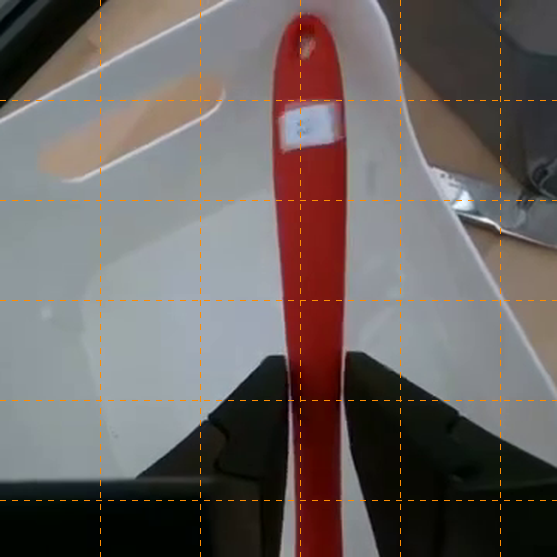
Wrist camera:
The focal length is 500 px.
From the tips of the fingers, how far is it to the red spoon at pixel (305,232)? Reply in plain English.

Looks like 3.3 cm.

